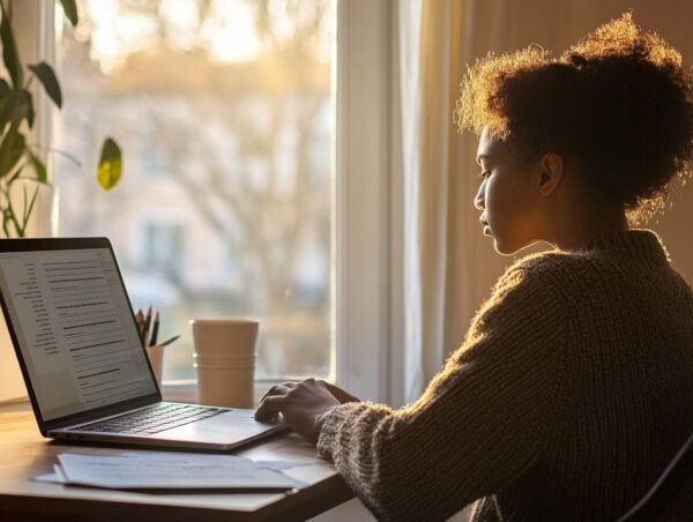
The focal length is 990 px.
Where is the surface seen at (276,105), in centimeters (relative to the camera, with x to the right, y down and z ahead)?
(-15, -33, 212)

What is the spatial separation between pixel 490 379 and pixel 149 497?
0.35 metres

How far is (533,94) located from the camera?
1169mm

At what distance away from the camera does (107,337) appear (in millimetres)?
1484

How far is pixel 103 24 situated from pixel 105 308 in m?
0.85

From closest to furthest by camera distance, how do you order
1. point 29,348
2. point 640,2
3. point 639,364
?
point 639,364 → point 29,348 → point 640,2

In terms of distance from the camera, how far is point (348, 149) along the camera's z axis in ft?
6.85

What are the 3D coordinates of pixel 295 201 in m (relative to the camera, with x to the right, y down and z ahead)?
(-0.11, -0.13, 2.12)

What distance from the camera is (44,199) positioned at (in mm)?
2023

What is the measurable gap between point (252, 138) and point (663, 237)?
868mm

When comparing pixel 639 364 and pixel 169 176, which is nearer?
pixel 639 364

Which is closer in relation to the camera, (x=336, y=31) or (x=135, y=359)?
(x=135, y=359)

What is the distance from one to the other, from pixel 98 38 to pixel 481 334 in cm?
139

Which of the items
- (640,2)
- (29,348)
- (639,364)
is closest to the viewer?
(639,364)

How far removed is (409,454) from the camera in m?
0.98

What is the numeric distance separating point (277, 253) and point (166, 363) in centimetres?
34

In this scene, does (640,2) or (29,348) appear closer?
(29,348)

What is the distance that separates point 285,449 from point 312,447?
0.04 metres

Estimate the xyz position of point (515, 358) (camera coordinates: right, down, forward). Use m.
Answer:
(0.17, 0.10, 0.98)

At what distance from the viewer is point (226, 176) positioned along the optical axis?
83.5 inches

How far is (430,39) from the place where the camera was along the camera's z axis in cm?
189

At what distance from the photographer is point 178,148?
2121mm

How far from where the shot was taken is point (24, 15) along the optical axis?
2070 millimetres
